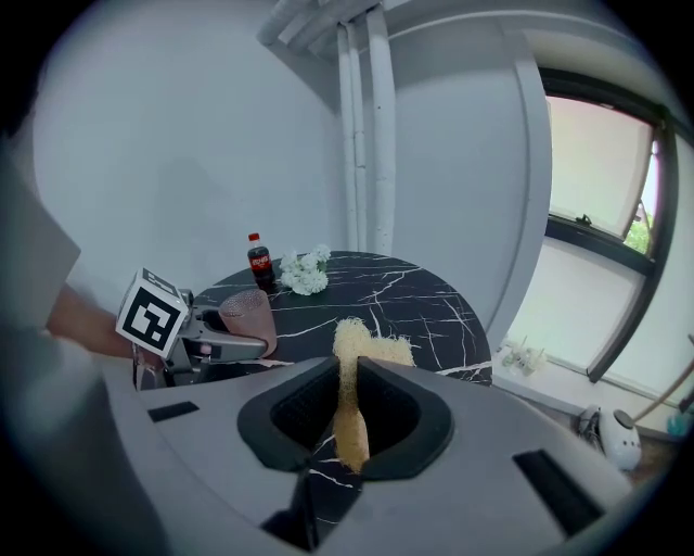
Looking at this photo, what's the depth of the point at x=333, y=217 (millimetres)? -> 1050 mm
How far away from the viewer does the point at x=348, y=207 sit (millimetres)? -> 786 mm
For this image, determine the depth of the point at x=313, y=212. In millimetres, please. -> 958 mm
depth check: the point at x=333, y=320 vs the point at x=457, y=149, which is farther -> the point at x=457, y=149
camera to the point at x=286, y=198 distance pls
In millimetres, please. -> 817 mm
In this image, is the point at x=347, y=229 over 500 mm away from the camera? -> yes
Length of the straight line joining the point at x=333, y=320 and the point at x=457, y=149 (millimetres)? -> 812 mm
